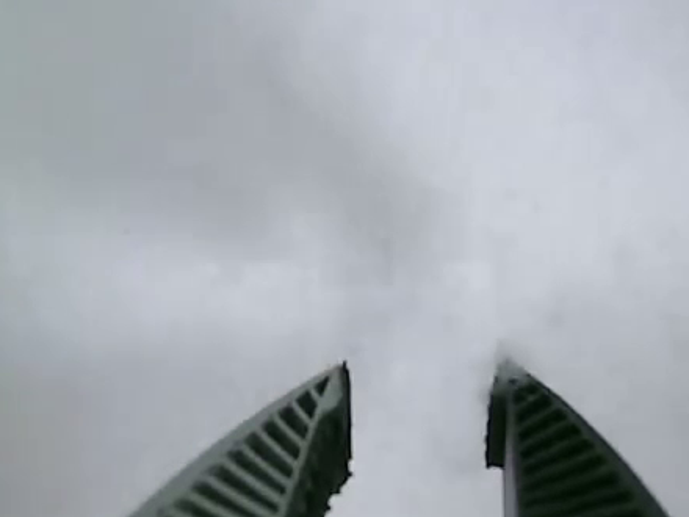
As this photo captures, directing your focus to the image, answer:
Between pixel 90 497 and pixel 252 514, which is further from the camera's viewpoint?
pixel 90 497

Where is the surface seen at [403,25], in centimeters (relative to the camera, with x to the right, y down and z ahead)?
(1.1, -4.2, 12.7)

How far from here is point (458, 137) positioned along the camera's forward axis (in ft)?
0.444

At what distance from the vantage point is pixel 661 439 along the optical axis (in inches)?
6.20

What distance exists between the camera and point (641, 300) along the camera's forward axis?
0.145 m

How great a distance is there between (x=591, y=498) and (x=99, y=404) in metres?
0.114

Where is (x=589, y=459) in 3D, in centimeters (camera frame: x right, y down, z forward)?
(3.6, 2.9, 10.3)

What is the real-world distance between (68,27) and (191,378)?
7.7cm

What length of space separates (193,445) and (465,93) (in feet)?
0.332

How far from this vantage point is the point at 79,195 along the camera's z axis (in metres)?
0.146

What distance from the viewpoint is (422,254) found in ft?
0.480

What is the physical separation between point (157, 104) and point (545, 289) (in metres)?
0.086

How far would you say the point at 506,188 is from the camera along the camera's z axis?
13.9cm

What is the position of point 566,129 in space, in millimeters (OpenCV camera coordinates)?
(42, -24, 133)

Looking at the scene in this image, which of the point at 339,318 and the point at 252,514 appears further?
the point at 339,318

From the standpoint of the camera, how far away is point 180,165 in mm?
142

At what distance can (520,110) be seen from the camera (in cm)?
13.2

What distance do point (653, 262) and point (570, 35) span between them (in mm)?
49

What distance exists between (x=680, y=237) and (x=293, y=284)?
79 mm

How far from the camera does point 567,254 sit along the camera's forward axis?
0.143m

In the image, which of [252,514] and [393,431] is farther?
[393,431]
